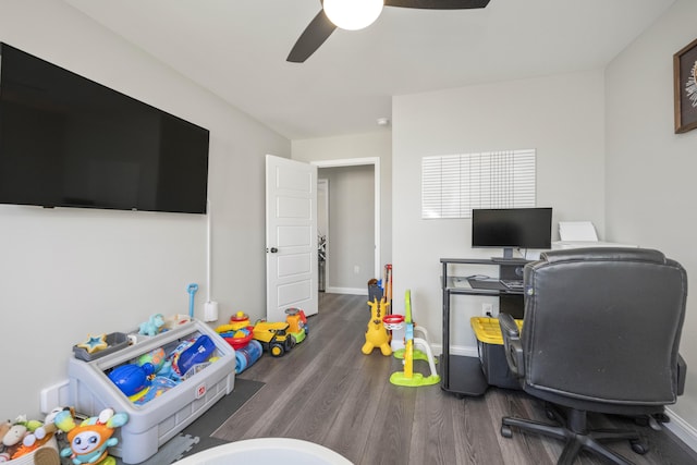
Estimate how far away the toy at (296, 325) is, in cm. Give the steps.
Endpoints: (293, 307), (299, 343)
Real span ≈ 38.3 cm
Span in pixels = √((299 − 293)² + (343 − 307)²) = 36 px
Focal length ≈ 280 px
Distance = focal length × real span ÷ span in pixels = 280 × 38.3 ÷ 36 = 297.9 cm
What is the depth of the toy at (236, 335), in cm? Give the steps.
Endpoints: (215, 329), (253, 329)
Real span ≈ 33.2 cm
Span in pixels = 253 − 215 = 38 px
Distance = focal length × real span ÷ span in pixels = 280 × 33.2 ÷ 38 = 244.6 cm
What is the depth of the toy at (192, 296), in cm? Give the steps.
Endpoints: (195, 282), (189, 317)
Real span ≈ 29.9 cm
Span in pixels = √((195 − 189)² + (317 − 282)²) = 36 px
Distance = focal length × real span ÷ span in pixels = 280 × 29.9 ÷ 36 = 232.6 cm
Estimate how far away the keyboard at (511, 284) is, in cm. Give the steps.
Endpoints: (500, 282), (523, 283)
Real span ≈ 17.0 cm
Span in pixels = √((523 − 500)² + (283 − 282)²) = 23 px
Distance = focal length × real span ÷ span in pixels = 280 × 17.0 ÷ 23 = 207.0 cm
